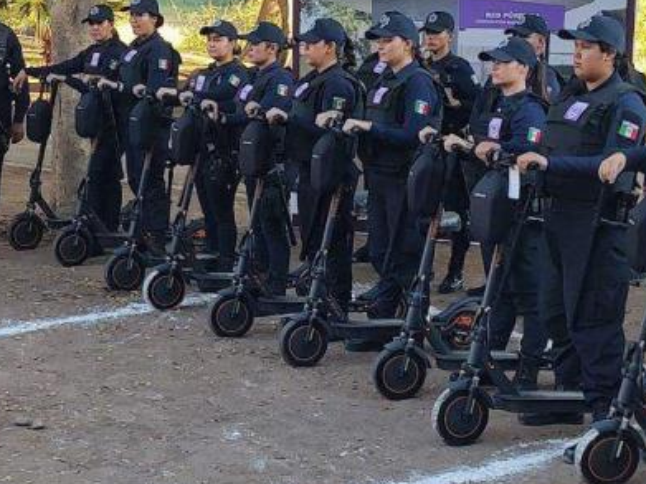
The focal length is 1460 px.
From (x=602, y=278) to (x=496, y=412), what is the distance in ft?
3.36

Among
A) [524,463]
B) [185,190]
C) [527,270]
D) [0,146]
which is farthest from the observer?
[0,146]

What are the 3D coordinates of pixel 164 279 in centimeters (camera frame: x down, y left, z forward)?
(26, 109, 999)

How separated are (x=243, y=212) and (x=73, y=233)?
2.95 metres

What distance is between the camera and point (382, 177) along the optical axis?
9101 mm

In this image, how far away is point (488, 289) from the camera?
24.2 feet

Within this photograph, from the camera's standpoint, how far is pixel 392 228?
30.1 ft

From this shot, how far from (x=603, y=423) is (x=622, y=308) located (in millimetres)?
980

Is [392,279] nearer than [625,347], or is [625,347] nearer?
[625,347]

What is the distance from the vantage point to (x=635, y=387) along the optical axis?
21.6 ft

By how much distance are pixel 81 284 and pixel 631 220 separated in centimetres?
504

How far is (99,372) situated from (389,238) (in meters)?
2.04

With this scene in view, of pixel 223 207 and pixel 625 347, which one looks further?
pixel 223 207

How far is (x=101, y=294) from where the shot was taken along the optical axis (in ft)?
34.4

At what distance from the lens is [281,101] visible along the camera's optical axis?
941cm

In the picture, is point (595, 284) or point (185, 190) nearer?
point (595, 284)

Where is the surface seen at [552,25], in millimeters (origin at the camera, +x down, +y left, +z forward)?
(-1801, -1909, 12121)

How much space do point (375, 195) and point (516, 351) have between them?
1307 millimetres

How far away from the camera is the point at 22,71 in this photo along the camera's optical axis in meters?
12.1

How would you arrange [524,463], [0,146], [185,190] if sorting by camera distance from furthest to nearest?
[0,146] > [185,190] > [524,463]

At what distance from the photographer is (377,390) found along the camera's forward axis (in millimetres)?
8114

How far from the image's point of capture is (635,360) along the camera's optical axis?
6.54 metres

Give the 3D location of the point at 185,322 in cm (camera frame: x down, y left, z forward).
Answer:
(54, 91, 972)
